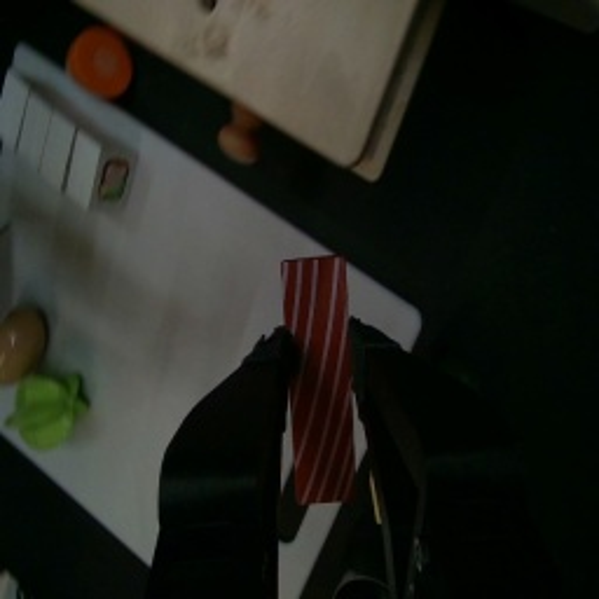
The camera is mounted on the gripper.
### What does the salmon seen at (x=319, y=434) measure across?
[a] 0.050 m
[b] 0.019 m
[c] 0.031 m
b

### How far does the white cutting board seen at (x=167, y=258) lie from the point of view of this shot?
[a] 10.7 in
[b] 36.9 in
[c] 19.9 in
a

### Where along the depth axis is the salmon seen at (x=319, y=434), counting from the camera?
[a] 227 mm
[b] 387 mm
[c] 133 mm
c

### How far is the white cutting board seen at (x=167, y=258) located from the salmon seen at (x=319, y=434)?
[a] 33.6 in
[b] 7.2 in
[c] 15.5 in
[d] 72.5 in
b

